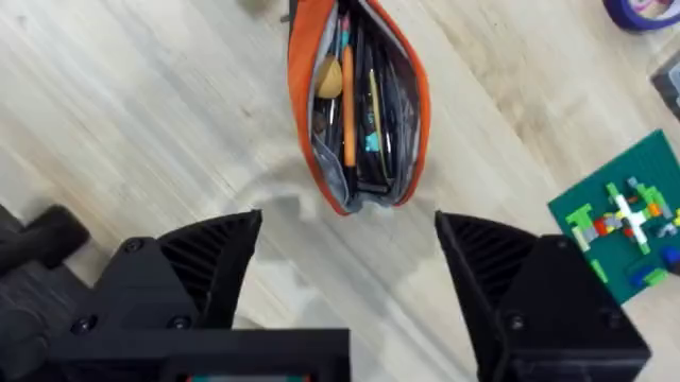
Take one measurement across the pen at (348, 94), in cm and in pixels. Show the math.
Real size: about 11.5 cm
Opposite edges: (347, 45), (350, 167)
Size in pixels = sqrt((350 - 347)^2 + (167 - 45)^2) = 122 px
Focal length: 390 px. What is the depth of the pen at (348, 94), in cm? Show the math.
Distance = focal length * real size / size in pixels = 390 * 11.5 / 122 = 36.8 cm
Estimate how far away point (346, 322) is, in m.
0.438
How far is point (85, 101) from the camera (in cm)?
37.8
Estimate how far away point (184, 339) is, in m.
0.103
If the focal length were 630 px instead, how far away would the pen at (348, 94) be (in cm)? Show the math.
Distance = focal length * real size / size in pixels = 630 * 11.5 / 122 = 59.4 cm
